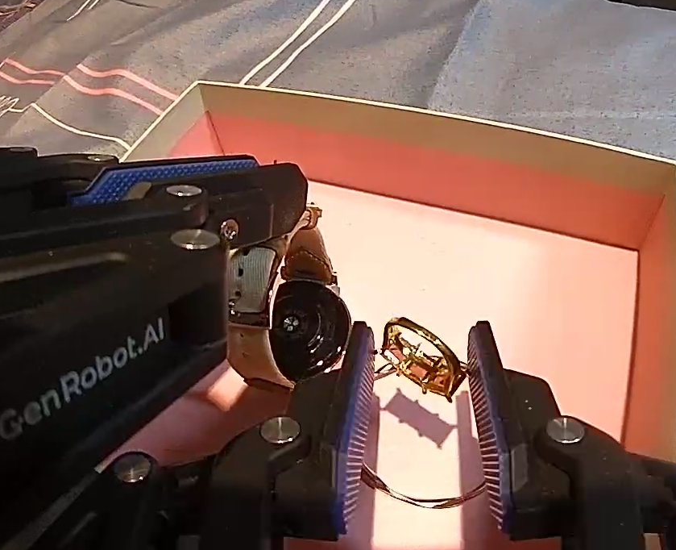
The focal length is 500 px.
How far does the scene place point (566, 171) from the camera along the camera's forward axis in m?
0.16

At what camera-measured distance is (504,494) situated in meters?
0.07

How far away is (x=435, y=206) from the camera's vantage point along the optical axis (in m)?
0.20

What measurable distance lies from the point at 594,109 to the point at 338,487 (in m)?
0.22

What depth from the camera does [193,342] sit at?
66 millimetres

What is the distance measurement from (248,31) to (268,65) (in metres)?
0.04

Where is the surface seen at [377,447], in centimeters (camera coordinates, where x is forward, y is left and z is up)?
(15.0, -1.1, -5.5)

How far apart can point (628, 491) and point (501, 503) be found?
20mm

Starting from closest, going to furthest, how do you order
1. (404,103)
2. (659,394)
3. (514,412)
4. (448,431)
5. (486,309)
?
(514,412)
(659,394)
(448,431)
(486,309)
(404,103)

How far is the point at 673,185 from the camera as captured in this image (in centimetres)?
13.4

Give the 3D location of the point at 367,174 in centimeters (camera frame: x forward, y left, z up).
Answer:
(20.1, -1.2, 4.1)

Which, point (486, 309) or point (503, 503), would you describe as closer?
point (503, 503)

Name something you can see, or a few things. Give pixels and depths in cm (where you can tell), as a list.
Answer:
- thin gold bangle (420, 357)
- wristwatch (308, 327): 16.9 cm
- open box (444, 123): 16.2 cm

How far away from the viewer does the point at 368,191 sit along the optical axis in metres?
0.21

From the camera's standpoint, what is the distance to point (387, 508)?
0.458ft

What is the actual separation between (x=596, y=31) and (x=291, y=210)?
244 millimetres

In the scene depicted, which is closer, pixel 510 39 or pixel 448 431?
pixel 448 431

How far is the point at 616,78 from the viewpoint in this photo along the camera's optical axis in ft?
0.72
